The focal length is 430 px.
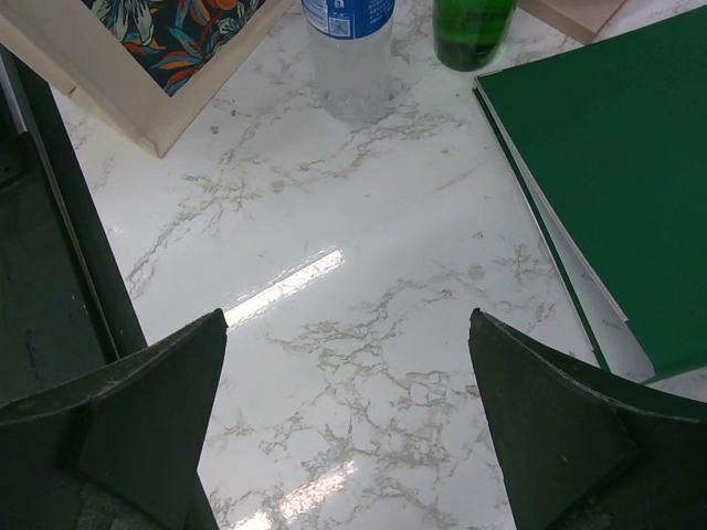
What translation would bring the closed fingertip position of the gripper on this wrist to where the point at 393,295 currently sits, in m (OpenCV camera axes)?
(0.037, 0.004, 0.215)

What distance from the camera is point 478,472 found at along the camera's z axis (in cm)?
32.4

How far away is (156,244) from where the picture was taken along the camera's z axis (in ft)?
1.323

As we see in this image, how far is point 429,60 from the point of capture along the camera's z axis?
1.359 ft

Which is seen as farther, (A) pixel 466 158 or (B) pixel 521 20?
(B) pixel 521 20

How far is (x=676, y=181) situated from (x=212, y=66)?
1.365ft

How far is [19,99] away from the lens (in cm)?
46.6

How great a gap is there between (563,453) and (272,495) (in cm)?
31.0

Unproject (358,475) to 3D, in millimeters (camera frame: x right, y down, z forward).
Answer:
(5, 163, 334)

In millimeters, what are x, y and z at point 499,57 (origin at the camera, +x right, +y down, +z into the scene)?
(140, -197, 406)

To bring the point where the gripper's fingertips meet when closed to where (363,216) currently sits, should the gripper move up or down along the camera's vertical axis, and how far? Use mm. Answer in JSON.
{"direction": "up", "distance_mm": 64}

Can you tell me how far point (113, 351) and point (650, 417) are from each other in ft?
1.375

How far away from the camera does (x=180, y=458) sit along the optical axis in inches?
4.33

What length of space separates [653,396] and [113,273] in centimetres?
43.2

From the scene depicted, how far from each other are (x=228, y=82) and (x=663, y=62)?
1.303 feet

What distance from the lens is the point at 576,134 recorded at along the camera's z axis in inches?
13.61

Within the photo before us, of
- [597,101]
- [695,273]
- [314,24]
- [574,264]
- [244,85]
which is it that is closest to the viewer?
[695,273]

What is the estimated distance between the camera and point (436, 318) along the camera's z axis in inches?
13.99

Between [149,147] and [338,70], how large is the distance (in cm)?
20.6

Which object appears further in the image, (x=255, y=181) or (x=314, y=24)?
(x=255, y=181)

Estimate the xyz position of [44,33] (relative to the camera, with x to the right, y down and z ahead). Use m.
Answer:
(-0.211, -0.160, 0.294)

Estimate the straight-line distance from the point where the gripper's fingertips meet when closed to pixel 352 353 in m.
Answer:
0.214

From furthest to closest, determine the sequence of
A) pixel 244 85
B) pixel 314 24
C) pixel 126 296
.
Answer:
pixel 244 85
pixel 126 296
pixel 314 24

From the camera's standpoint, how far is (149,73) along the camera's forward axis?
0.384 metres

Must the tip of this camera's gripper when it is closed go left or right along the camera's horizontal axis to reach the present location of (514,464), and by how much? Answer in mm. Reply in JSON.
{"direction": "right", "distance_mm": 44}

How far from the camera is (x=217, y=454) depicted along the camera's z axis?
0.351 meters
